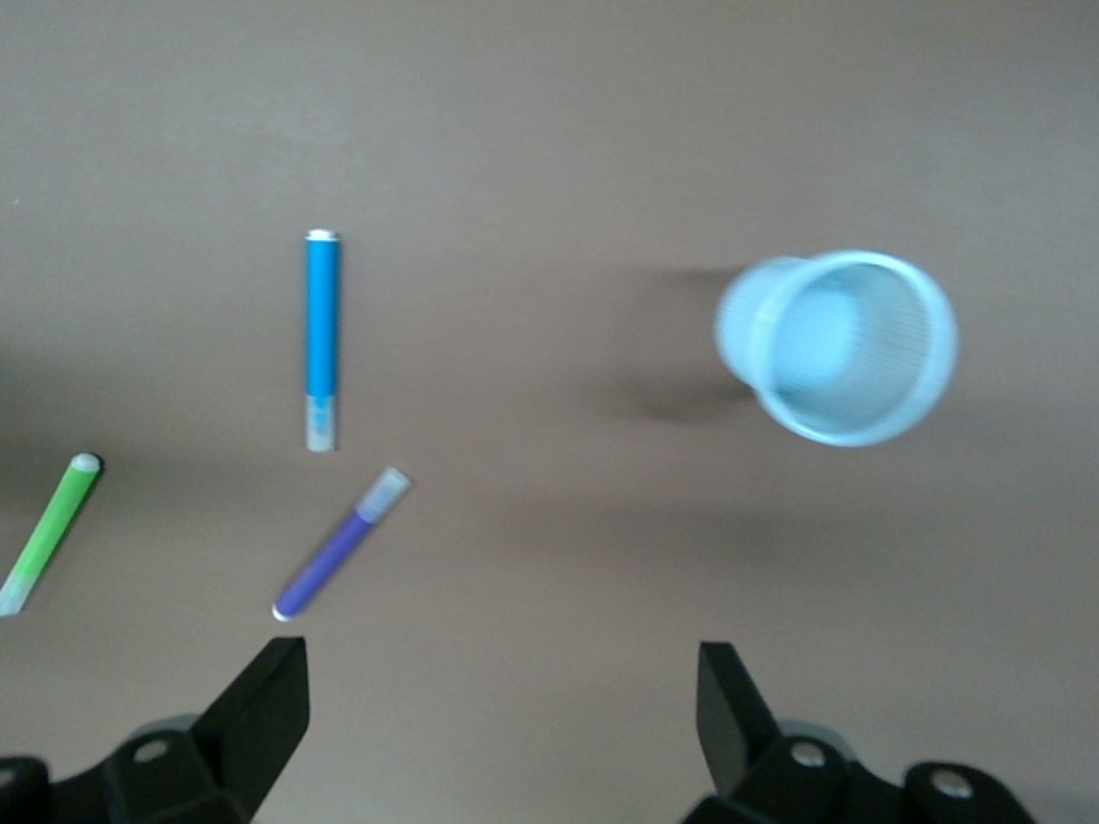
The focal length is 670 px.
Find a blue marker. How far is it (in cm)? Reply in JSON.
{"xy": [321, 244], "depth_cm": 38.5}
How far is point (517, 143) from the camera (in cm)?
38.0
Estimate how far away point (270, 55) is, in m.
0.371
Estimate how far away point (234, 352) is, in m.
0.411
